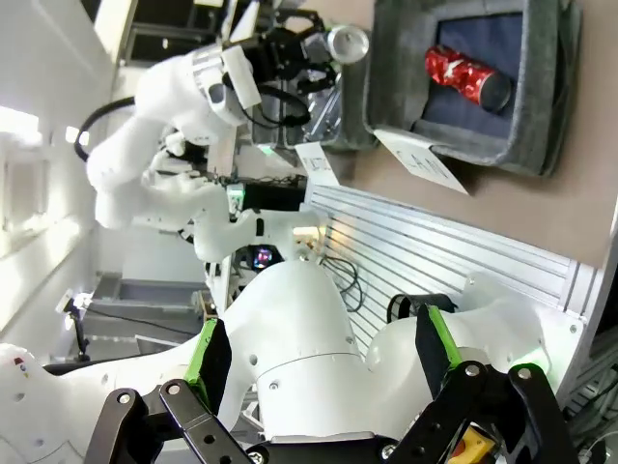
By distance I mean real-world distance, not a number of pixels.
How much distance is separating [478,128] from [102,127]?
5.799m

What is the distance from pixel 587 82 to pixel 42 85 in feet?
12.272

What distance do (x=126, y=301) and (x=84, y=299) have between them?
0.743 metres

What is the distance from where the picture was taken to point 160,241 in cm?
581.7

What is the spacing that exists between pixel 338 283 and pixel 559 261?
687 mm

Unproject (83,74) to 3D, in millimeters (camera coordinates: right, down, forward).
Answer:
(-2852, -2078, 3456)

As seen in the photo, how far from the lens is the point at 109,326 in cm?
435.9

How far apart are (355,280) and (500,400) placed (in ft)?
2.805

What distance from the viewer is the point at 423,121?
1.605 feet

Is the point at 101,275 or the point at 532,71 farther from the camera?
the point at 101,275

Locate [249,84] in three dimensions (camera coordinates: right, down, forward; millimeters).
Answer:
(-72, -188, 397)

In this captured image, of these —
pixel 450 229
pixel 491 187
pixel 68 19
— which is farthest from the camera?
pixel 68 19

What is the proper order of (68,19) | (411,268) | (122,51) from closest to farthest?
(411,268) < (68,19) < (122,51)

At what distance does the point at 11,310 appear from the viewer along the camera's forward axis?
215.1 cm

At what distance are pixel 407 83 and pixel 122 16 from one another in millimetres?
5811

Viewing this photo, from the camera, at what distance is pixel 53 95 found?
8.834 ft

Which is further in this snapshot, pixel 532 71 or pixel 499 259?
pixel 499 259

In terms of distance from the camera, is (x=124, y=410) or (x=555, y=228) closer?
(x=124, y=410)

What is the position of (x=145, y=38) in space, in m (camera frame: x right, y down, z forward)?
(-2.783, -3.416, 4.844)

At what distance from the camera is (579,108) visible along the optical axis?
0.264m

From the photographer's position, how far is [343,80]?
551 millimetres

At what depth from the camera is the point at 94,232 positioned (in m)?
5.213

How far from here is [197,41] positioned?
5192mm
